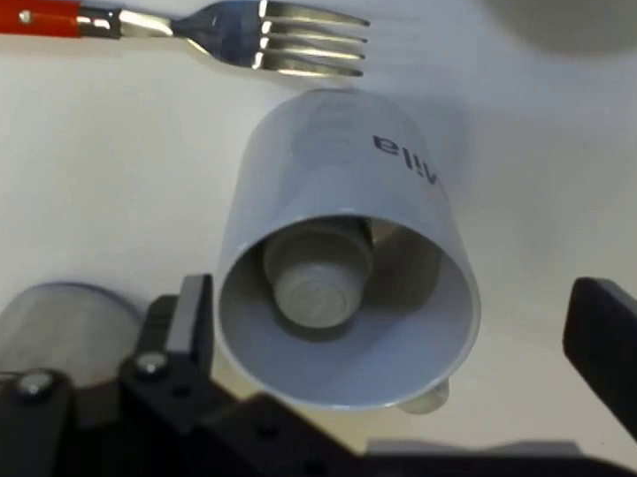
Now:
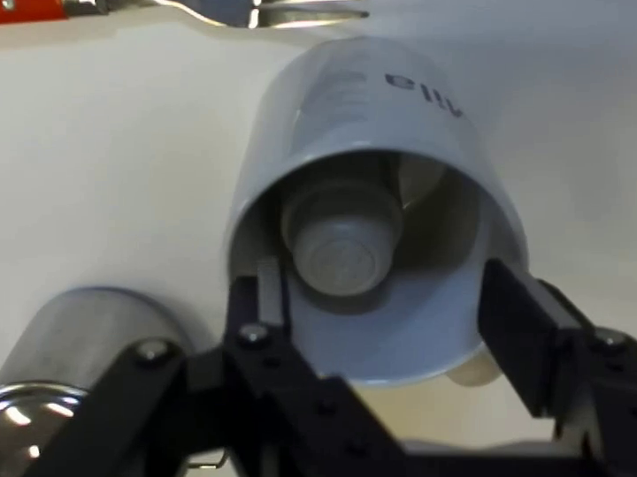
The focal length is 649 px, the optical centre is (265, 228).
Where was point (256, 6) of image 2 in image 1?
[261, 50]
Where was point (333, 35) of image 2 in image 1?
[326, 84]
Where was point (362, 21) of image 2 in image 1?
[355, 78]
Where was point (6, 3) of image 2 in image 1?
[23, 16]
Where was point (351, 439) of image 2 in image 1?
on the gripper
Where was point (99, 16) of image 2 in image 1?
[111, 39]
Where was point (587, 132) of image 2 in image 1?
[540, 196]
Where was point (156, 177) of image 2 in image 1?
[144, 190]
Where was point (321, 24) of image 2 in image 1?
[318, 75]
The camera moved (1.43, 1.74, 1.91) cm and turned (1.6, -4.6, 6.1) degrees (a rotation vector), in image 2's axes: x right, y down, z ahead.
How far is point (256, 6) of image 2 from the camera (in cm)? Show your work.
In image 1: (261, 50)
Lens distortion: small
Corrected for the turn = (261, 50) rotated by (-1.6, 4.6, -6.1) degrees = (295, 68)
Parallax in y = 68 - 6 = 62 px
Pixels from centre = 68 - 228 = -160 px
Depth = (focal length * move down - pixels from centre * move ahead) / parallax = (649 * 1.74 - (-160) * 1.91) / 62 = (1129.26 - (-305.6)) / 62 = 1434.86 / 62 = 23.1 cm
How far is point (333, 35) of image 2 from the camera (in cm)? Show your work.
In image 1: (326, 84)
Lens distortion: small
Corrected for the turn = (326, 84) rotated by (-1.6, 4.6, -6.1) degrees = (364, 93)
Parallax in y = 93 - 35 = 58 px
Pixels from centre = 93 - 228 = -135 px
Depth = (focal length * move down - pixels from centre * move ahead) / parallax = (649 * 1.74 - (-135) * 1.91) / 58 = (1129.26 - (-257.85)) / 58 = 1387.11 / 58 = 23.9 cm
